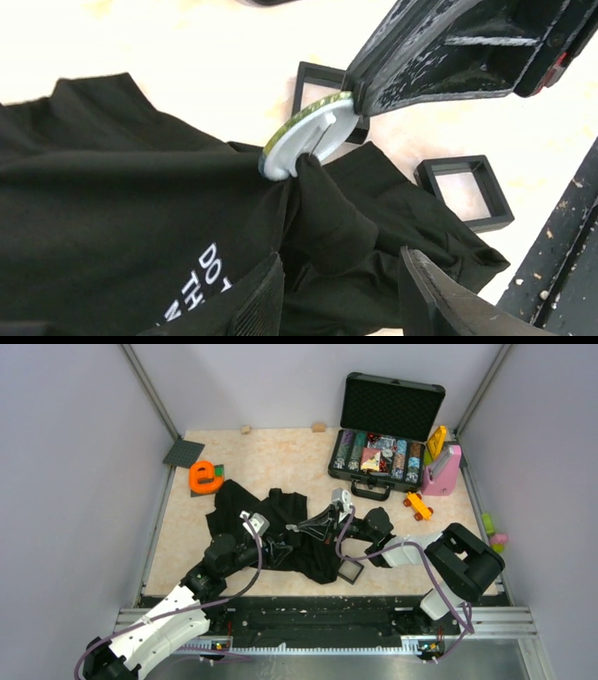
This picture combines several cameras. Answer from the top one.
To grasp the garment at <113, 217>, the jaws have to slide left.
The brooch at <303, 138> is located 5 cm from the end effector's fingertips.
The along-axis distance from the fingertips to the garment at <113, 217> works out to 7 cm.
